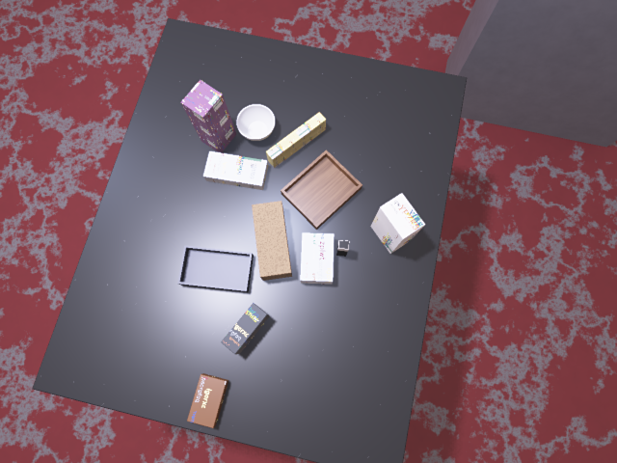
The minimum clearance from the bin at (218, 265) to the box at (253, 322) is 33 mm.
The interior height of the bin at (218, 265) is 24 mm.
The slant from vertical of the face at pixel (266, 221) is 90 deg.
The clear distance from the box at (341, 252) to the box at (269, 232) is 102 mm.
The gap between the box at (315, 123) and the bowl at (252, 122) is 32 mm.
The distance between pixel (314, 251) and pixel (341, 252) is 57 mm.
